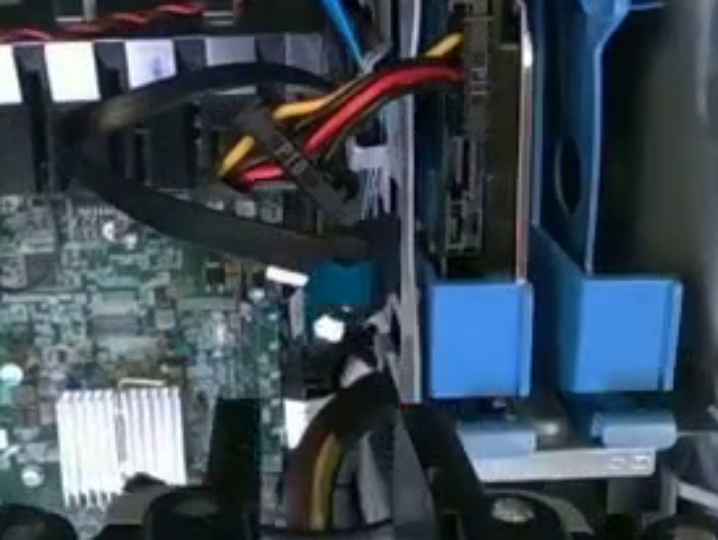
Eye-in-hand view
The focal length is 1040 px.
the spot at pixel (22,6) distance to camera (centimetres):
24.7
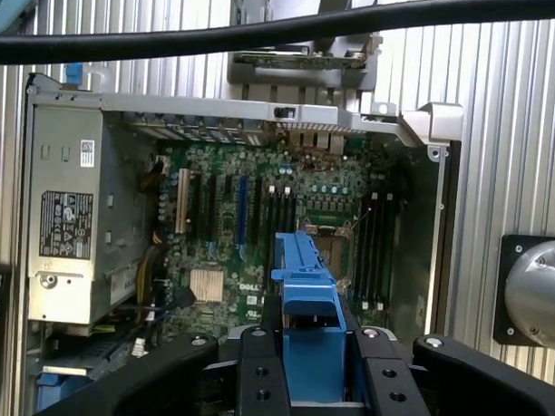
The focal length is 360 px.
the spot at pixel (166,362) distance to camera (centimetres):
9.1
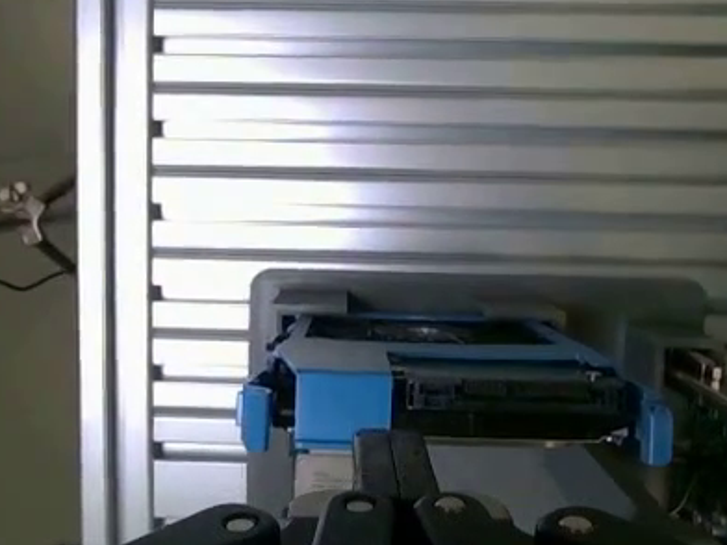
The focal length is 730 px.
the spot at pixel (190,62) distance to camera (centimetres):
34.4
